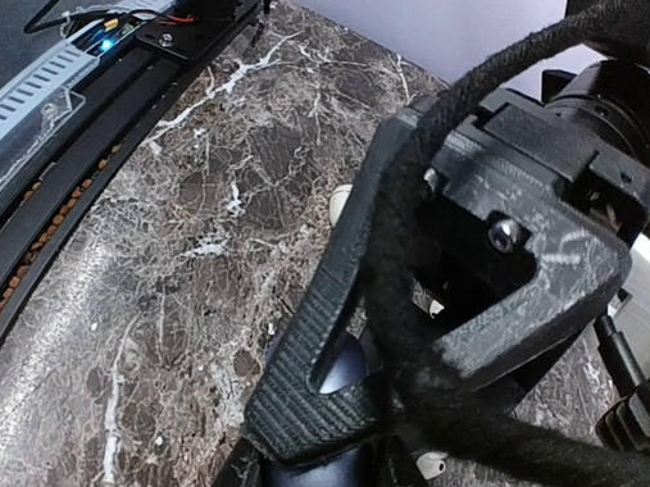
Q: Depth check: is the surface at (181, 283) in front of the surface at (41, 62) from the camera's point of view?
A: Yes.
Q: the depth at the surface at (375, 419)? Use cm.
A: 7.6 cm.
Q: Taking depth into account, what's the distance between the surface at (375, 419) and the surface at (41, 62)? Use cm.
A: 37.8 cm.
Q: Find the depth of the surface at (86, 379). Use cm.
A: 19.8 cm.
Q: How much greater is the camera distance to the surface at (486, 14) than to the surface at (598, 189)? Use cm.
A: 45.9 cm.
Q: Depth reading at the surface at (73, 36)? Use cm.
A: 33.0 cm.
